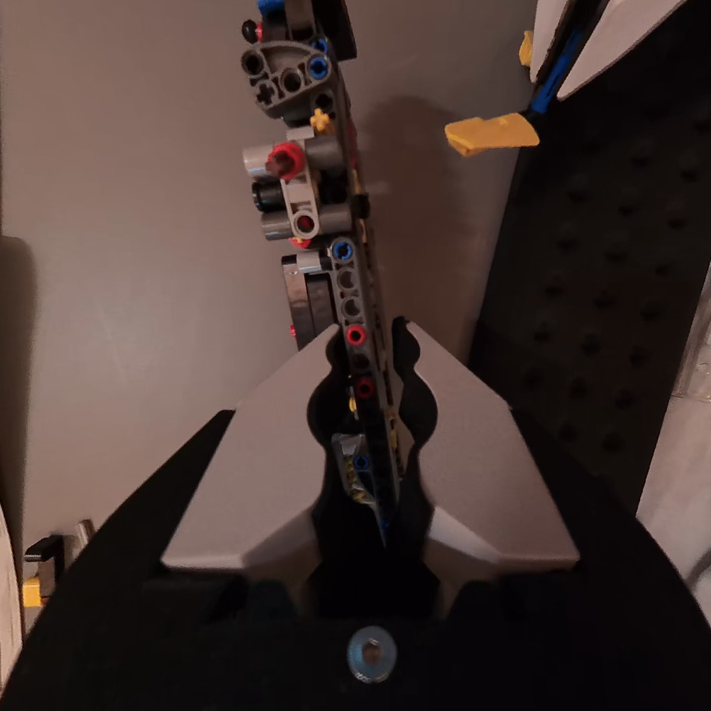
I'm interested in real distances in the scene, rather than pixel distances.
The spot at (x=229, y=97) lies at a distance from the spot at (x=465, y=499) of about 21.1cm.
From the viewpoint of this photo, the spot at (x=201, y=488) is 7.6cm away.
The depth of the spot at (x=475, y=455) is 8.1cm.
The range from the camera to the spot at (x=229, y=97) is 20.1cm.
The distance from the camera to the spot at (x=57, y=440) comes out to 21.1cm.
The camera is separated from the spot at (x=555, y=336) by 18.3cm.
